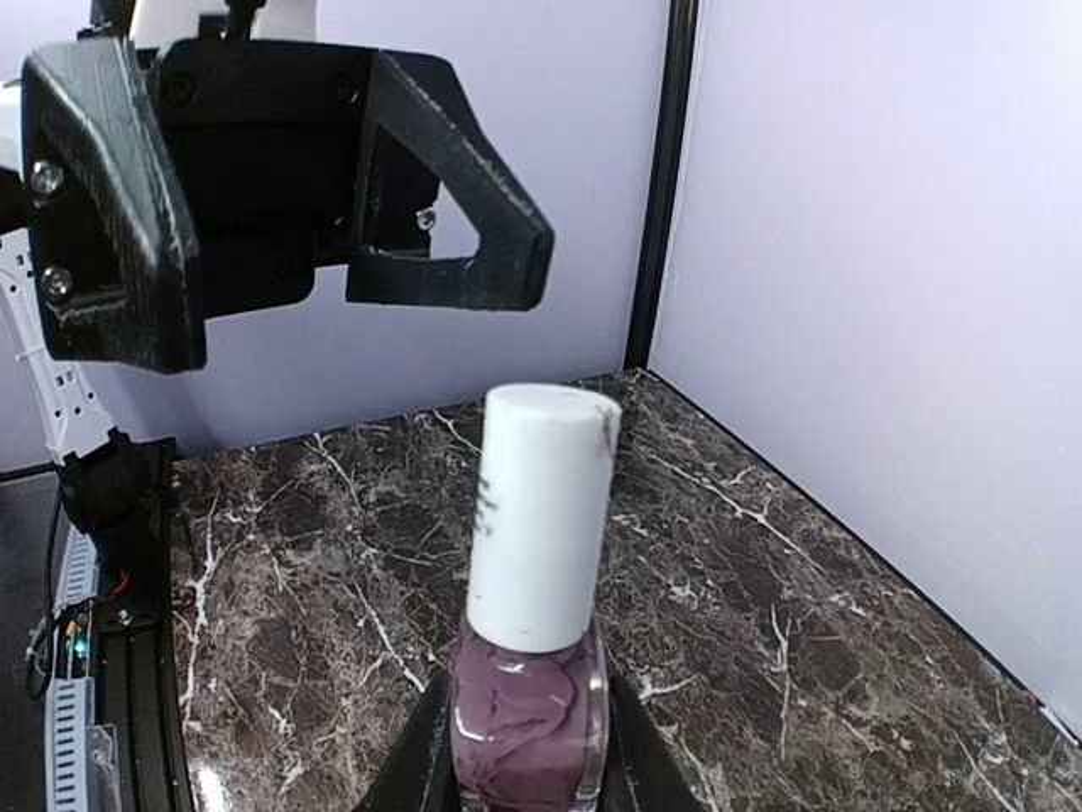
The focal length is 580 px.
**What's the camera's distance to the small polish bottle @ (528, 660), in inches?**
about 3 inches

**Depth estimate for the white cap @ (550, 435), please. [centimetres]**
about 6 centimetres

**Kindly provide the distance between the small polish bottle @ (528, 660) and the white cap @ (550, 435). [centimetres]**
about 3 centimetres

